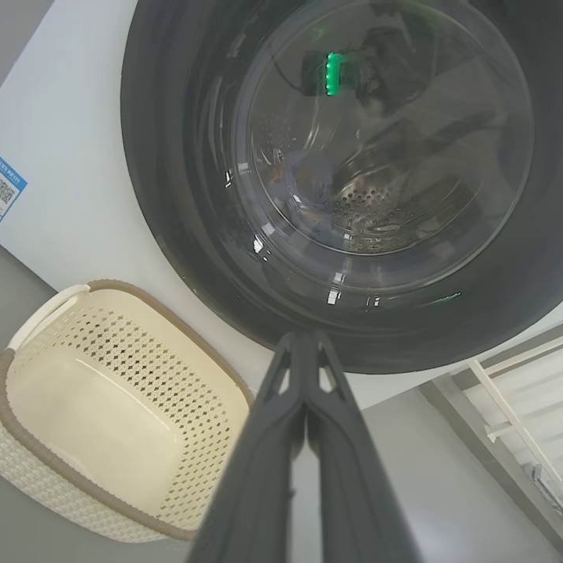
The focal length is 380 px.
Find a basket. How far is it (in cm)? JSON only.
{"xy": [112, 409], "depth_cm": 50.0}
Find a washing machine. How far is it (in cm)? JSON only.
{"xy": [383, 173], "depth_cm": 39.5}
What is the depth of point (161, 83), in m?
0.328
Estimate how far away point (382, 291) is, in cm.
43.3
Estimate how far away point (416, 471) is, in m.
1.142
